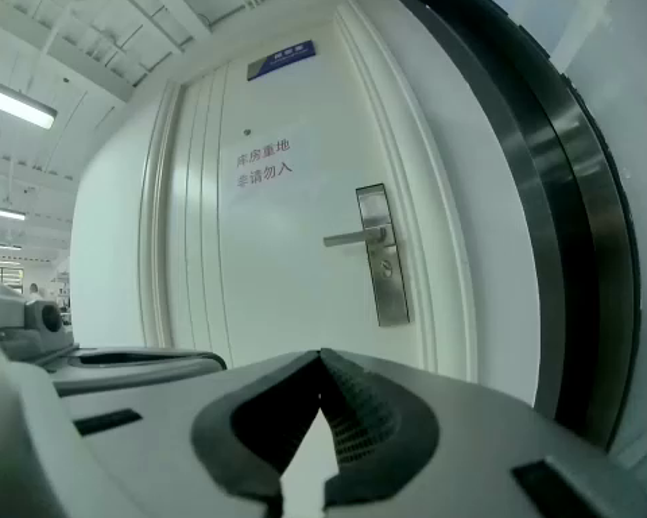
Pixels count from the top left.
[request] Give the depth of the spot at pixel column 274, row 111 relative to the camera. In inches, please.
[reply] Its depth is about 22.9 inches.
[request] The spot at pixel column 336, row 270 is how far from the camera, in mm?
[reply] I'd estimate 488 millimeters.
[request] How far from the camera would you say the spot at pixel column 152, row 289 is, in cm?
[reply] About 63.2 centimeters from the camera.
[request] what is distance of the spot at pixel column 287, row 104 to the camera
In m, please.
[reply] Maybe 0.569 meters.
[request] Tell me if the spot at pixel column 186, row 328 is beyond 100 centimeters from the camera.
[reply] no
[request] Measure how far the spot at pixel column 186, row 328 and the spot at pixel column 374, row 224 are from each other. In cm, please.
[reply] 69.3 centimeters or so.
